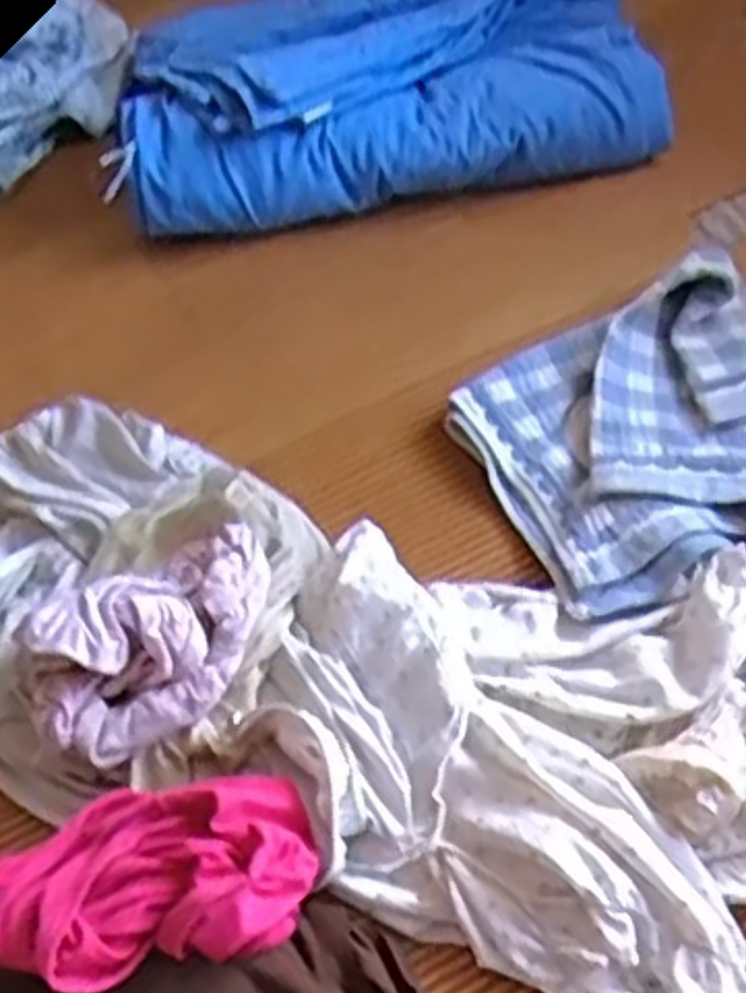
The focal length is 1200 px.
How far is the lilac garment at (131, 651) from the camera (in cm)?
72.6
